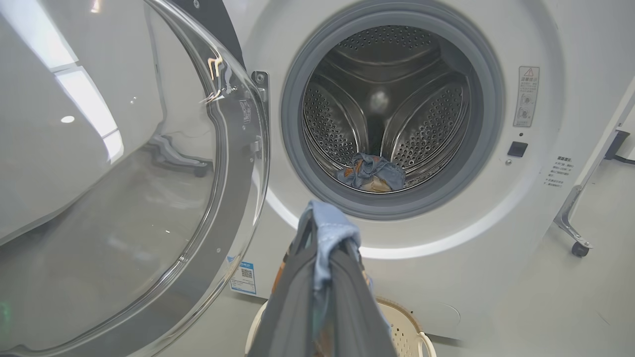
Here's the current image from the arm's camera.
Depth to the spot at column 455, row 18, please.
Approx. 31.2 cm
20 cm: is the spot at column 348, row 22 farther than that from the camera? True or false?
True
Which one is closer to the lens, the spot at column 440, row 121 or the spot at column 529, row 73, in this image?
The spot at column 529, row 73
What's the z-distance of the spot at column 484, row 262 from the camera?
Approx. 42.7 cm
the depth at the spot at column 473, row 169?
Approx. 38.7 cm
Distance of the spot at column 322, row 47 from the lens?
Approx. 33.1 cm
